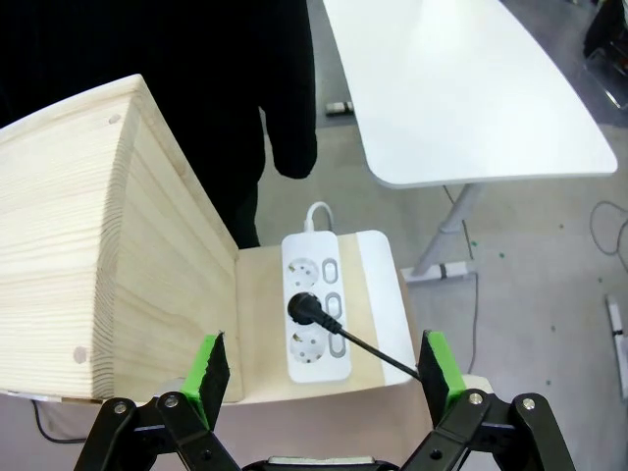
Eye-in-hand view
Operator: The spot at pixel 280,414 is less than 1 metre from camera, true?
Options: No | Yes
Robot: Yes
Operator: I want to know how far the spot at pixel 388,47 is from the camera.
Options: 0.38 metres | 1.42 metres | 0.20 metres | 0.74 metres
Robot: 0.74 metres
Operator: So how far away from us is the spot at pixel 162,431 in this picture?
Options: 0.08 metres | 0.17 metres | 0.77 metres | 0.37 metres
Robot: 0.08 metres
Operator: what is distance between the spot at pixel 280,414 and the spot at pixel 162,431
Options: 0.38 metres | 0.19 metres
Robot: 0.38 metres
